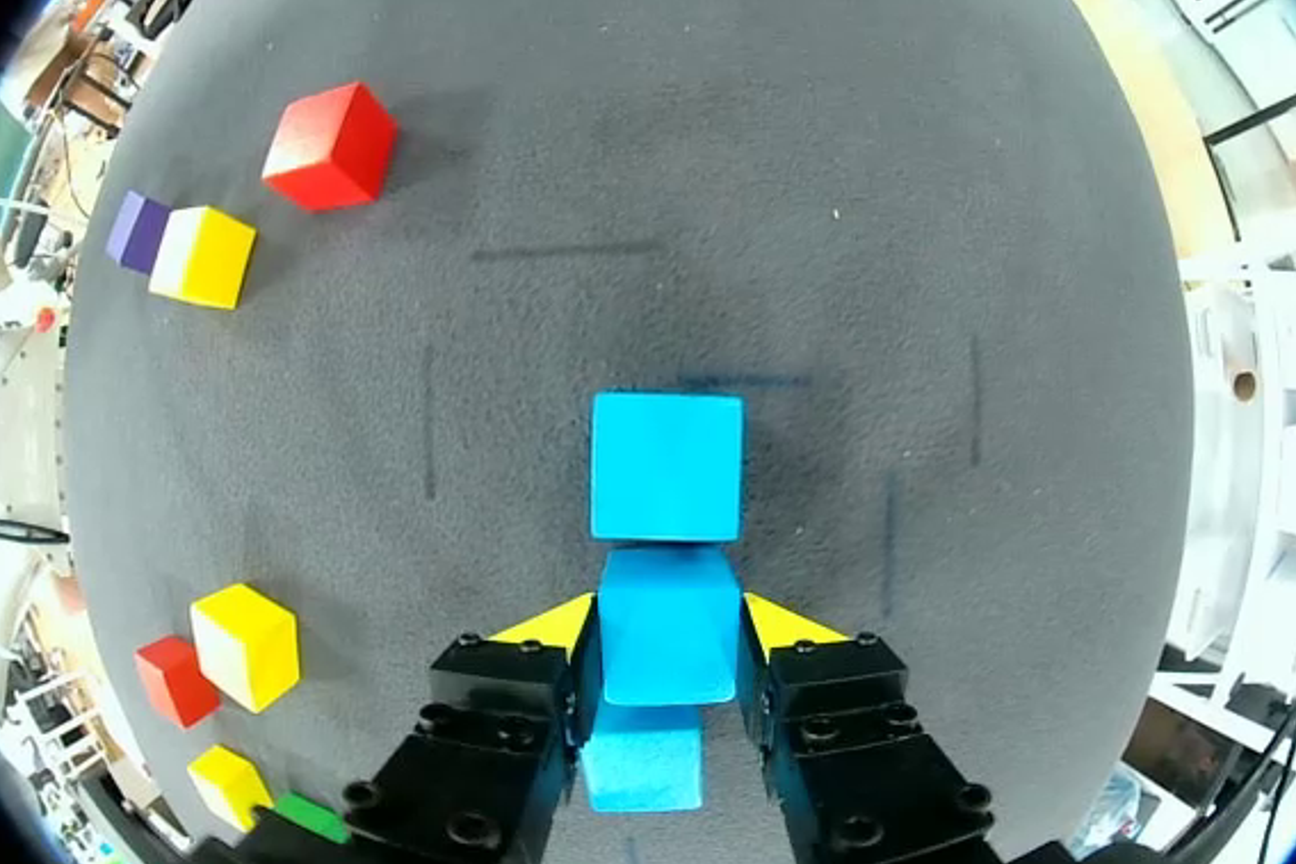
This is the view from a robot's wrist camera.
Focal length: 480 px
[INFO] the blue cube at pixel [662, 447]–the red cube at pixel [329, 158] distance: 12.0 cm.
[INFO] width of the blue cube at pixel [662, 447] in scene: 3.0 cm.
[INFO] estimated depth of the blue cube at pixel [662, 447]: 9.6 cm.
[INFO] sensor-to-red cube at pixel [329, 158] distance: 8.9 cm.
